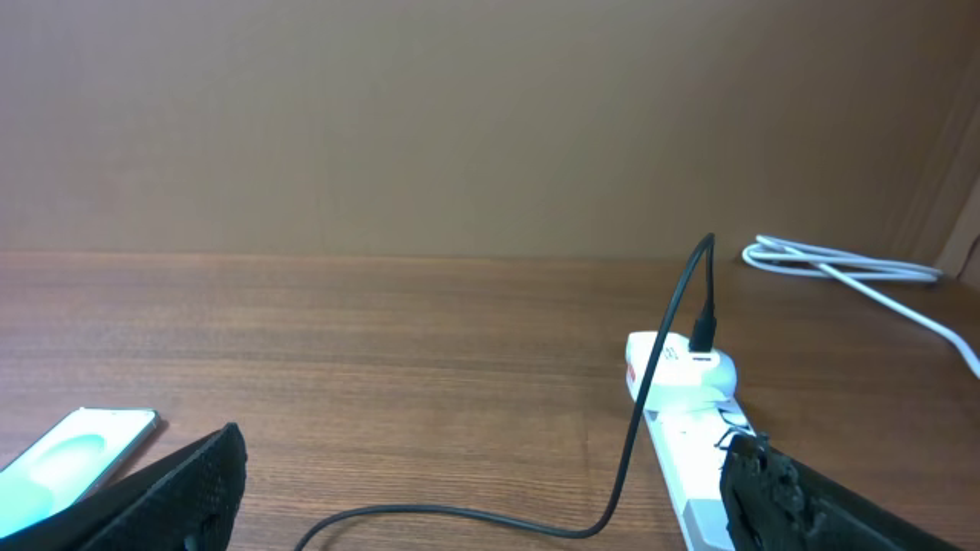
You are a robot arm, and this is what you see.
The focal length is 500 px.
You're looking through the wrist camera. How would you move to aim straight at the phone?
Left: 27.3 centimetres and down: 17.4 centimetres.
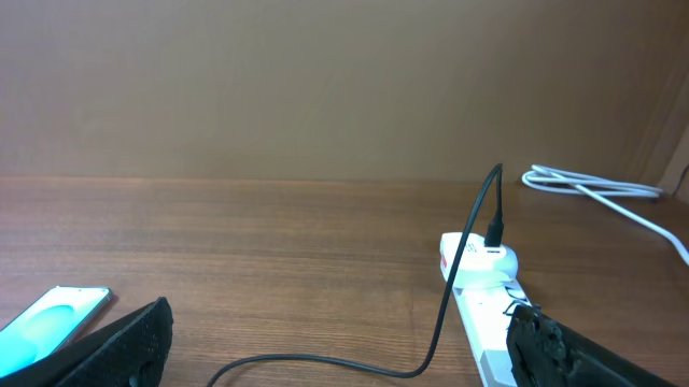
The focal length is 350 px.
You're looking through the wrist camera. How would you move to aim straight at the phone?
Left: 27.3 centimetres and down: 17.4 centimetres.
